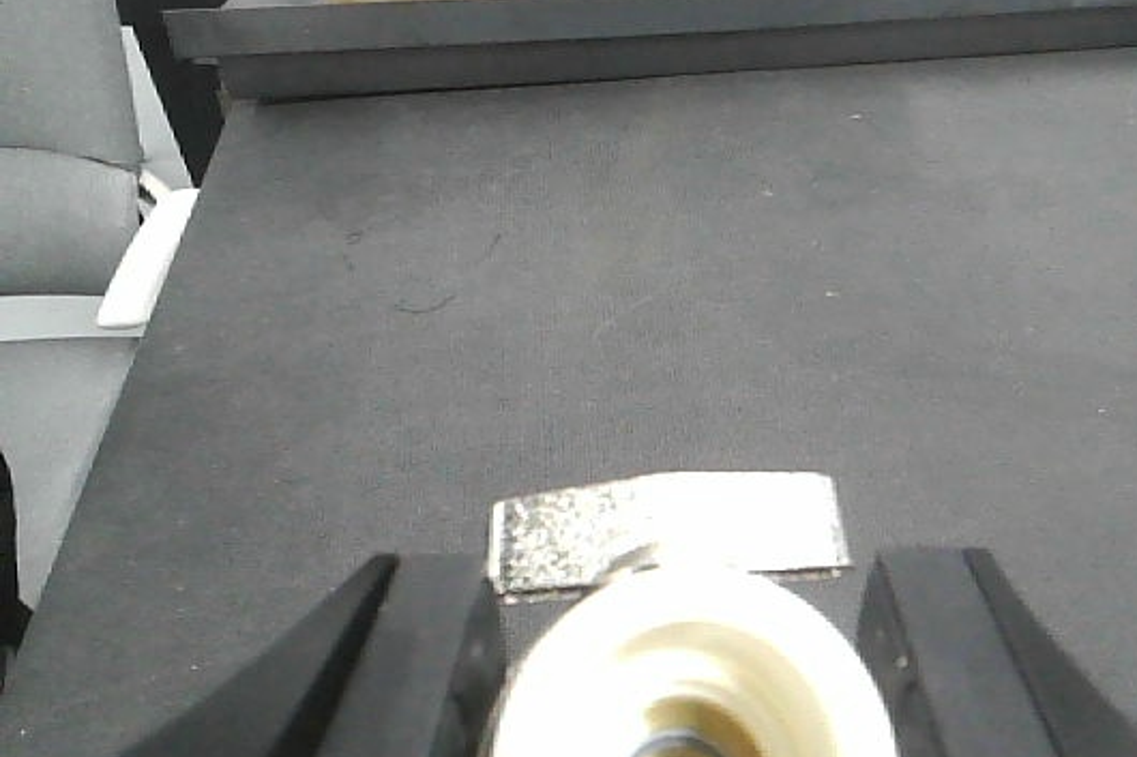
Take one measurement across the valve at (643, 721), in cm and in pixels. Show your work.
Physical span ≈ 3.5 cm
Endpoints: (492, 721), (889, 721)
Span in the image = 889 − 492 = 397 px
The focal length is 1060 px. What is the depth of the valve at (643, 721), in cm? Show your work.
Depth = focal length × physical span / span in the image = 1060 × 3.5 / 397 = 9.3 cm
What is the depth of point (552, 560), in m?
0.134
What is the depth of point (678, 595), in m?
0.106
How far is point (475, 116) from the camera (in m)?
0.856
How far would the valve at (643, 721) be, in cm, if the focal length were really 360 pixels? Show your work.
Depth = focal length × physical span / span in the image = 360 × 3.5 / 397 = 3.2 cm
